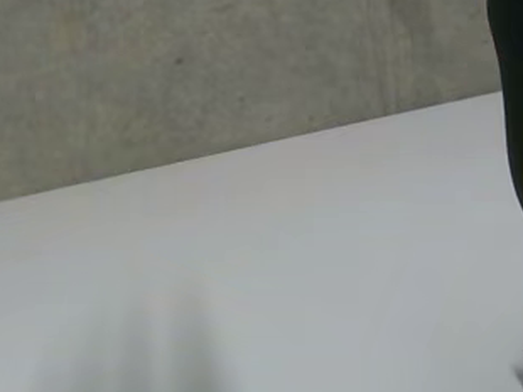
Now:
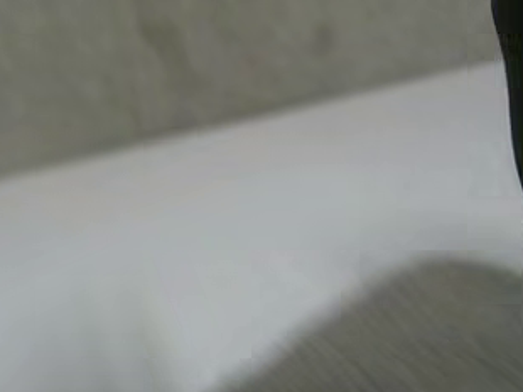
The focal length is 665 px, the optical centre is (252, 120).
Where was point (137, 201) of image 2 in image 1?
[405, 165]
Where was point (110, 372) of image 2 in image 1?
[445, 310]
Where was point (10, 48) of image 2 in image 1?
[272, 21]
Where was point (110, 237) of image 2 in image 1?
[391, 196]
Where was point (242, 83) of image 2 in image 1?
[487, 56]
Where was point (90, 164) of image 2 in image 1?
[341, 133]
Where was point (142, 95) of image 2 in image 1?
[389, 67]
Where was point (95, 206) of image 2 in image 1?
[364, 169]
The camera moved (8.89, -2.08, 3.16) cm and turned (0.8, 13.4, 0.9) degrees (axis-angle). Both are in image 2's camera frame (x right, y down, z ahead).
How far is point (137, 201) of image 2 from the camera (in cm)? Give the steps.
In image 1: (405, 165)
Lens distortion: small
Without the rotation = (405, 165) rotated by (-0.8, -13.4, -0.9) degrees = (248, 172)
Parallax in x = 248 - 137 = 111 px
Pixels from centre = 248 - 252 = -4 px
Depth = (focal length × move right - pixels from centre × move ahead) / parallax = (665 × 8.89 - (-4) × 3.16) / 111 = (5911.85 - (-12.64)) / 111 = 5924.49 / 111 = 53.4 cm
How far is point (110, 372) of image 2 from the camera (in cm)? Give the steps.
In image 1: (445, 310)
Lens distortion: small
Without the rotation = (445, 310) rotated by (-0.8, -13.4, -0.9) degrees = (288, 311)
Parallax in x = 288 - 110 = 178 px
Pixels from centre = 288 - 252 = 36 px
Depth = (focal length × move right - pixels from centre × move ahead) / parallax = (665 × 8.89 - 36 × 3.16) / 178 = (5911.85 - 113.76) / 178 = 5798.09 / 178 = 32.6 cm
